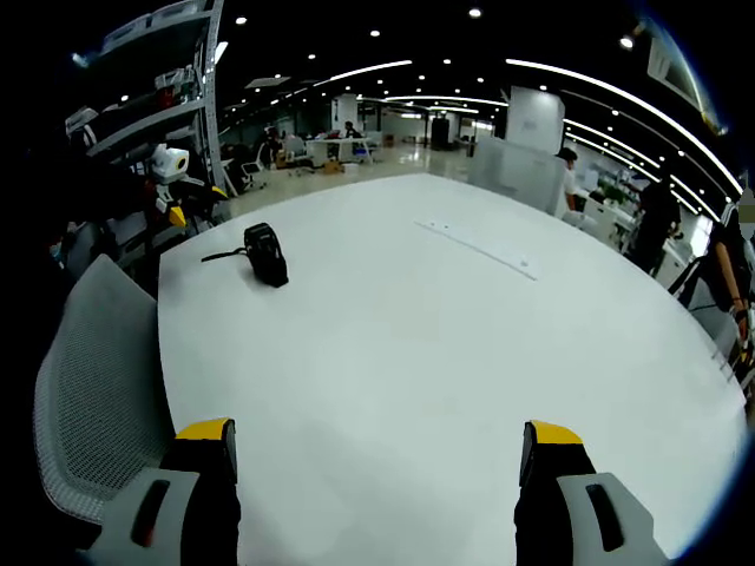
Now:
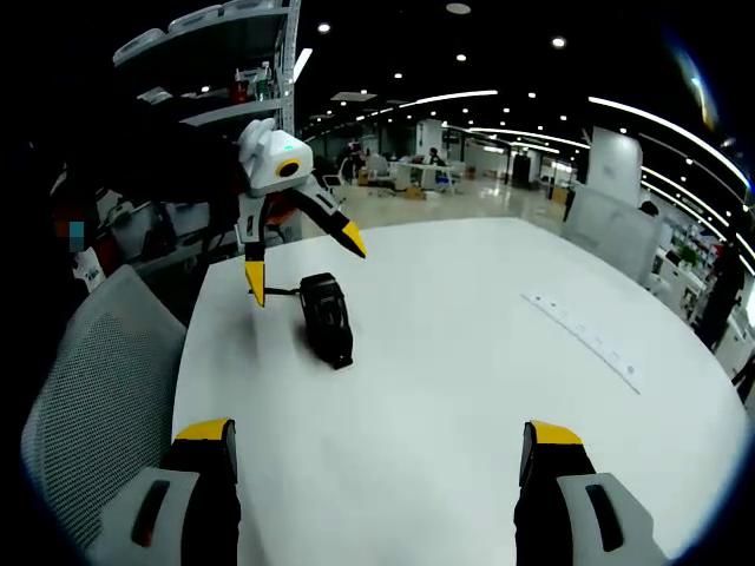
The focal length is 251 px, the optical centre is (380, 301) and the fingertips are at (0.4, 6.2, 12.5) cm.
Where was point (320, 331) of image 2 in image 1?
[263, 261]
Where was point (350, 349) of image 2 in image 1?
[286, 271]
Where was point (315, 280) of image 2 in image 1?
[254, 228]
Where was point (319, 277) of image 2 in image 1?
[256, 226]
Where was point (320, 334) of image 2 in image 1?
[263, 263]
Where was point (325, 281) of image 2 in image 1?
[261, 227]
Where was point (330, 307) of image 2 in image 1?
[268, 241]
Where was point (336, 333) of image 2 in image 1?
[274, 260]
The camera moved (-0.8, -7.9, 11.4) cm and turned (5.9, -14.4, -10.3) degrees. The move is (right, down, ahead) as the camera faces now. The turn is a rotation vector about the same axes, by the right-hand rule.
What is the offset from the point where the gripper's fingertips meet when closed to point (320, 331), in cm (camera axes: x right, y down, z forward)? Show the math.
Same point in image 1: (263, 261)
Lens distortion: too large to triangulate
Depth ≈ 26.9 cm
Right of the camera ≈ -6.6 cm
Down from the camera ≈ 3.4 cm
Offset = (right, down, depth) − fingertips = (-6.6, 3.4, 26.9) − (0.4, 6.2, 12.5) = (-7.0, -2.8, 14.4) cm
Would closing now pinch that exact spot? no
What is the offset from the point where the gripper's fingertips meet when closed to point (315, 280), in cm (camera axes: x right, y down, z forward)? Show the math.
Same point in image 1: (254, 228)
Lens distortion: too large to triangulate
Depth ≈ 27.9 cm
Right of the camera ≈ -7.4 cm
Down from the camera ≈ -2.4 cm
Offset = (right, down, depth) − fingertips = (-7.4, -2.4, 27.9) − (0.4, 6.2, 12.5) = (-7.8, -8.6, 15.4) cm
Would closing now pinch that exact spot? no
